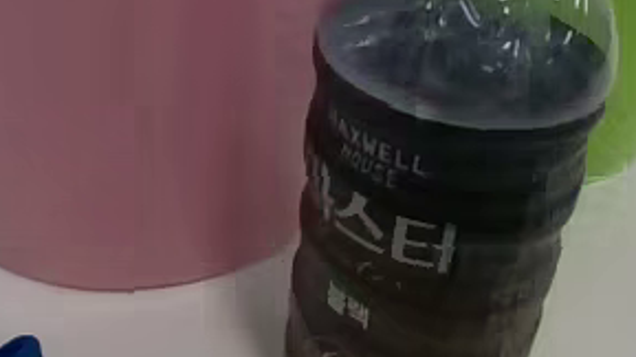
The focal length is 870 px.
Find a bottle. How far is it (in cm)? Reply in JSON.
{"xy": [452, 113], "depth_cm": 17.2}
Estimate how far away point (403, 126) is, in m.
0.175
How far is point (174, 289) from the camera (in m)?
0.288
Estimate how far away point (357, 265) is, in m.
0.200
